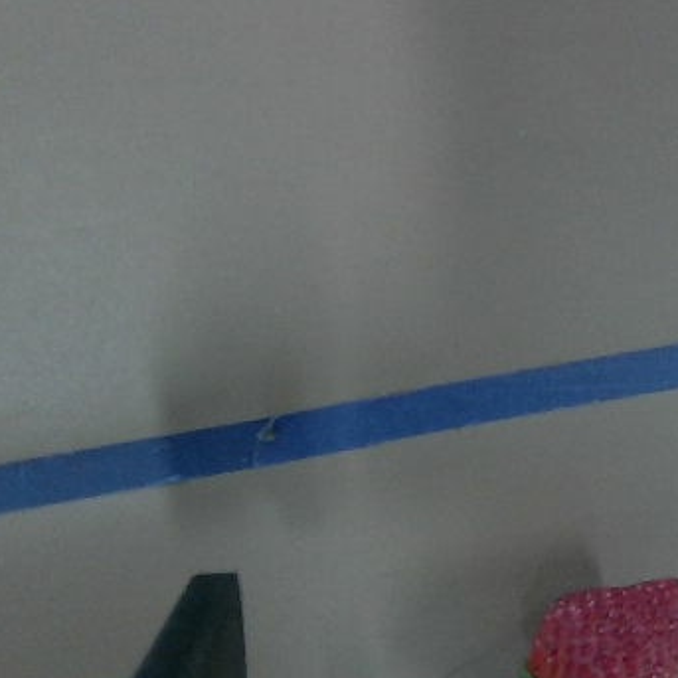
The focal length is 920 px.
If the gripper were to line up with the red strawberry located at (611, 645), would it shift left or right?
Right.
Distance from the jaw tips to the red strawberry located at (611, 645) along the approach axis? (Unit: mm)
Approx. 20 mm.
